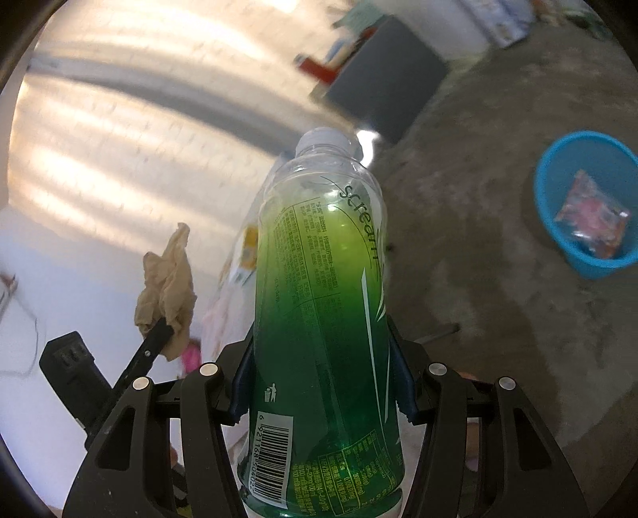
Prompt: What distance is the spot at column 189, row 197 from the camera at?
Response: 114.0 centimetres.

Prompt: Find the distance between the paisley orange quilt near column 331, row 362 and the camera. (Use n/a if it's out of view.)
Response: n/a

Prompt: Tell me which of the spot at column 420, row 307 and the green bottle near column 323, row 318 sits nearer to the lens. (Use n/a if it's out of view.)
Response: The green bottle near column 323, row 318.

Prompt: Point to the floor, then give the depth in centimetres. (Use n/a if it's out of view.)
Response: column 478, row 238, 56.8 centimetres

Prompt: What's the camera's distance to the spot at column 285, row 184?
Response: 10.9 centimetres.

